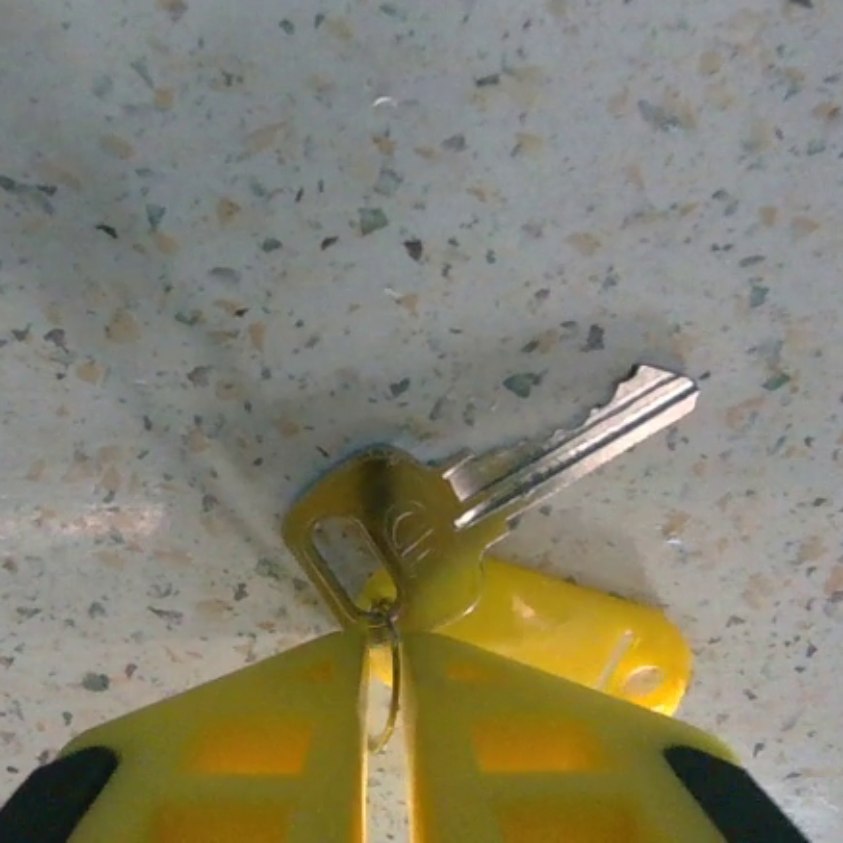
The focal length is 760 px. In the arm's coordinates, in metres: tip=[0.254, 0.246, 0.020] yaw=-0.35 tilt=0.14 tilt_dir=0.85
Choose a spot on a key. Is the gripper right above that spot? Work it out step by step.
Key: at (430, 520)
Spot straight below the gripper: (381, 626)
Offset right in the image ~ 0.006 m
Offset up in the image ~ 0.017 m
Image right, in the arm's axes = (cos(yaw), sin(yaw)) = (cos(-0.35), sin(-0.35)) = (0.939, -0.343)
Image up, in the arm's axes = (-sin(yaw), cos(yaw)) = (0.343, 0.939)
Move = offset right * image right + offset up * image up = 0.006 * (0.939, -0.343) + 0.017 * (0.343, 0.939) = (0.011, 0.014) m
Target = tip + move = (0.254, 0.246) + (0.011, 0.014) = (0.265, 0.260) m
Distance to move = sqrt(0.011**2 + 0.014**2) = 0.018 m
Lined up (within 0.02 m)? 0.018 < 0.02, so yes
